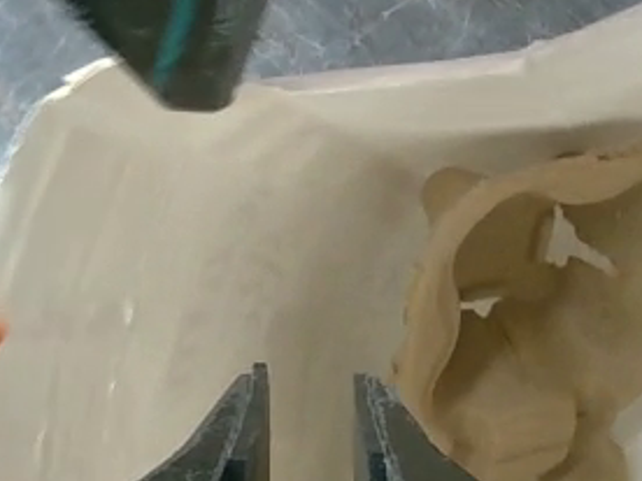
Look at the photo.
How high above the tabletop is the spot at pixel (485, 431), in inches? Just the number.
3.5
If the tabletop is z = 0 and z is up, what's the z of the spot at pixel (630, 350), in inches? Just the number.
3.5
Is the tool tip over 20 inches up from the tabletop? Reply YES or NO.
NO
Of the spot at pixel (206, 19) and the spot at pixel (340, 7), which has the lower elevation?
spot at pixel (340, 7)
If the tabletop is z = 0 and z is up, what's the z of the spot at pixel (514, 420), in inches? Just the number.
3.4
